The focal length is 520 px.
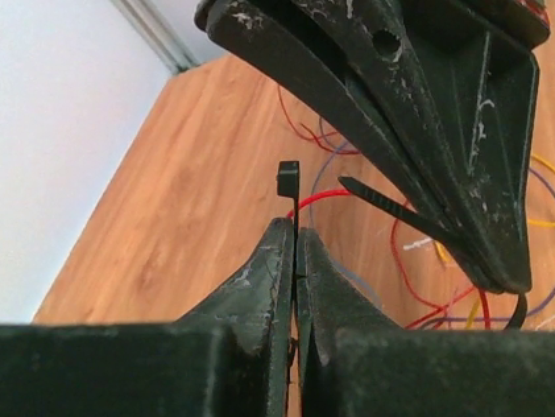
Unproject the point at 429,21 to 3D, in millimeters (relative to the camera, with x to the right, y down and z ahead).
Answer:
(47, -58, 154)

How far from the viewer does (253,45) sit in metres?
0.15

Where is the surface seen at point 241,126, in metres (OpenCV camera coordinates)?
(-0.038, -0.089, 0.554)

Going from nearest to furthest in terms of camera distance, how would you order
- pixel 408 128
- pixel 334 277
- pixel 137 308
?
pixel 334 277, pixel 408 128, pixel 137 308

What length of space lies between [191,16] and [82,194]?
0.33 metres

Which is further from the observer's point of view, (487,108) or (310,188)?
(310,188)

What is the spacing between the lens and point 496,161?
0.523 feet

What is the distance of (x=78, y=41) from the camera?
2.198 ft

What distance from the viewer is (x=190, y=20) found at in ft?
2.56

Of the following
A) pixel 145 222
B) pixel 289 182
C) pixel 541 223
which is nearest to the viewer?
pixel 289 182

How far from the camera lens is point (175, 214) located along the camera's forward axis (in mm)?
513

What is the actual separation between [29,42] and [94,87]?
0.315ft

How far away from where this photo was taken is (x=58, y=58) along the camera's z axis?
25.17 inches

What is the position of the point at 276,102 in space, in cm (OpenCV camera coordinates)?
(-0.1, -11.4, 54.7)

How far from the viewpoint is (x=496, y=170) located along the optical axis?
158 mm

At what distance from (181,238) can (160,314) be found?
3.12 inches

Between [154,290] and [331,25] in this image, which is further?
[154,290]

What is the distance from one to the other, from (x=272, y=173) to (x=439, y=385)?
43.7 cm

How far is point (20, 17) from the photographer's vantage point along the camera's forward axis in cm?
60.5

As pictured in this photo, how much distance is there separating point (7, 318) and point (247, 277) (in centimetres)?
51.5

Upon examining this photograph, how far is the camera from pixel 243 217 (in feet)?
1.48
